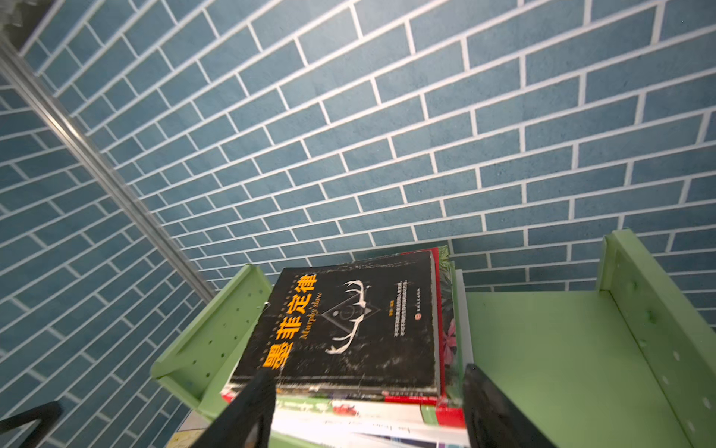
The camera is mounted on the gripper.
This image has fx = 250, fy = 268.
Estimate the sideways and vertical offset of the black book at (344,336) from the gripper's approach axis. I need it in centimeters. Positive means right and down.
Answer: (-1.8, 11.6)
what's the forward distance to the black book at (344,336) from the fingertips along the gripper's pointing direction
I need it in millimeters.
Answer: 124
